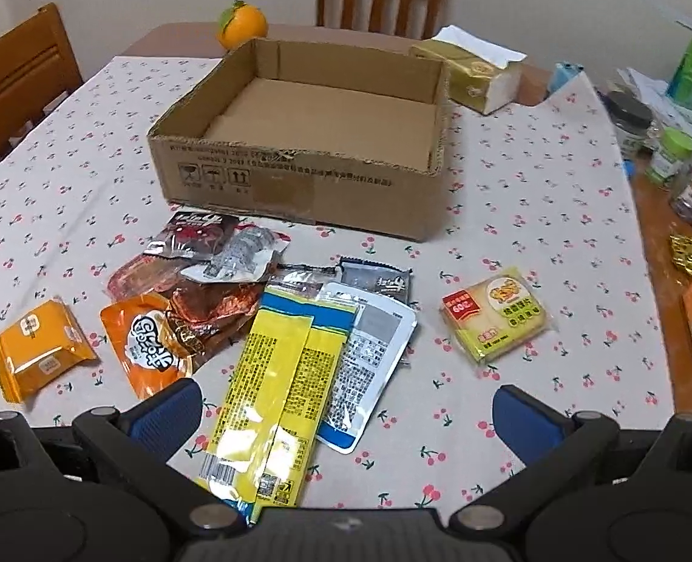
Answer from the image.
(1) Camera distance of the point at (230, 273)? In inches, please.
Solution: 13.0 in
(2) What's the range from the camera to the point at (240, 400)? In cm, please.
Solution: 28.1 cm
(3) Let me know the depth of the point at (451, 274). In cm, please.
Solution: 38.0 cm
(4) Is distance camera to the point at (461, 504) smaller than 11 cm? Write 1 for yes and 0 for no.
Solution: 0
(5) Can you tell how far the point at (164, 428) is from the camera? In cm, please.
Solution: 10.7 cm
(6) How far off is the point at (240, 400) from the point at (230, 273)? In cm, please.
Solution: 9.8 cm
